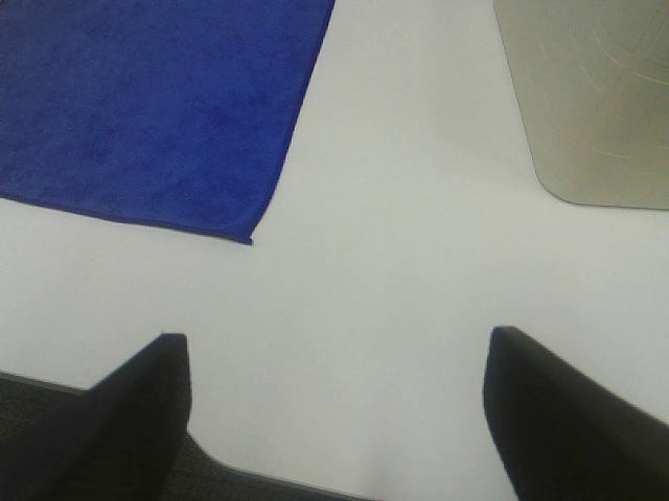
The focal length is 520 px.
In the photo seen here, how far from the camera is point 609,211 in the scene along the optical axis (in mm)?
396

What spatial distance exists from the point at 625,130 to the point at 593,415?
0.292m

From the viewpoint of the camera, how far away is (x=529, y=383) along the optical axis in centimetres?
9.8

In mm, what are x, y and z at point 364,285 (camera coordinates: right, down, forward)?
(20, 36, 359)

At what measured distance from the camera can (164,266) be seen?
363mm

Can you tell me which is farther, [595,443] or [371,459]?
[371,459]

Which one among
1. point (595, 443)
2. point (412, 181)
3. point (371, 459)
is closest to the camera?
point (595, 443)

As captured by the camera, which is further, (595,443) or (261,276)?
(261,276)

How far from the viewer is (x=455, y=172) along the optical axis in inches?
16.36

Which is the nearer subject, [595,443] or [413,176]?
[595,443]

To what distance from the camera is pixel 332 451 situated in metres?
0.301

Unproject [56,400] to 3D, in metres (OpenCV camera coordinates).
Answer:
(-0.163, 0.099, 0.311)

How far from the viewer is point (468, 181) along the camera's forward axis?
0.411 metres

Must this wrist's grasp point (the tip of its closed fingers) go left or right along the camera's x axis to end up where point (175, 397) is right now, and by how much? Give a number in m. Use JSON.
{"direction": "left", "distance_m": 0.033}

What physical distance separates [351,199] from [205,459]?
7.98 inches

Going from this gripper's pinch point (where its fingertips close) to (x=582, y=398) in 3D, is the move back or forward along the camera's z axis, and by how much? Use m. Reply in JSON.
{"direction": "back", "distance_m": 0.034}

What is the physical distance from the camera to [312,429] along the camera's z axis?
307 millimetres

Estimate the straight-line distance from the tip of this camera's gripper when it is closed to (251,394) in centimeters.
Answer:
21.3

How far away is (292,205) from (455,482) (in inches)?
8.43

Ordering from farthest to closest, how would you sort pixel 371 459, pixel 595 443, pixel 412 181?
pixel 412 181 → pixel 371 459 → pixel 595 443

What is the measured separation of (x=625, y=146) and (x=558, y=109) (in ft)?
0.171

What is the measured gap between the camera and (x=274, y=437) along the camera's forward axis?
304mm

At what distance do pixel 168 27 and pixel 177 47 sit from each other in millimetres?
30

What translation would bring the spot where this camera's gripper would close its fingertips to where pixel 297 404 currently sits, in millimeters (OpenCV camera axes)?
(-23, 72, 194)

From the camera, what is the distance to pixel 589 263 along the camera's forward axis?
1.218 feet

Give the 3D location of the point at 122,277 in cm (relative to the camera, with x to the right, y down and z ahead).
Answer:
(-14.4, 3.0, 35.7)

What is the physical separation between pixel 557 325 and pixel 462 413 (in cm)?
9.0
